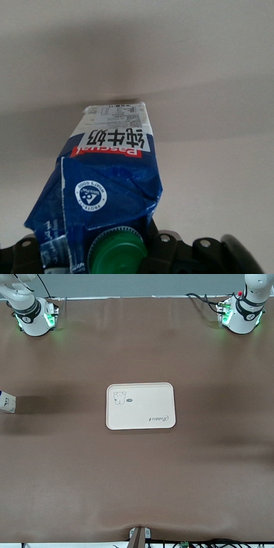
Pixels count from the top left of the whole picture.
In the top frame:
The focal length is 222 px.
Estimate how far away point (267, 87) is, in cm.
28.6
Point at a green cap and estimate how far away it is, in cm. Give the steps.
Pixel: (117, 251)
Edges: (89, 250), (146, 250)
Size in the image = 146 - 89 = 57 px
True size: about 2.9 cm
Depth = focal length * true size / size in the image = 222 * 2.9 / 57 = 11.3 cm
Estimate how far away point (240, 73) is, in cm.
27.8
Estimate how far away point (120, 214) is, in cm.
11.8
